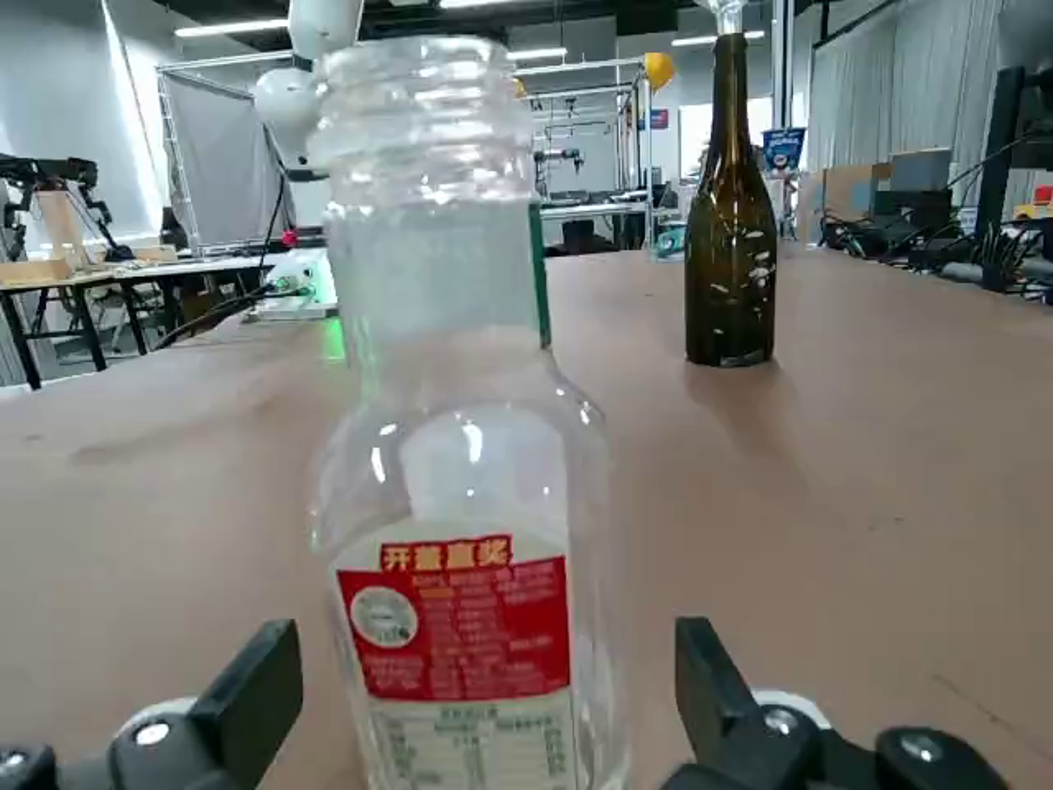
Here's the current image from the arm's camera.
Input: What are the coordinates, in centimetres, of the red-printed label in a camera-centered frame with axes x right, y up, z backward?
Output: (-1.3, -4.0, -11.2)
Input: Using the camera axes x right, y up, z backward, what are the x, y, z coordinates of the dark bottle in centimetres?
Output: (18.6, 13.2, -59.0)
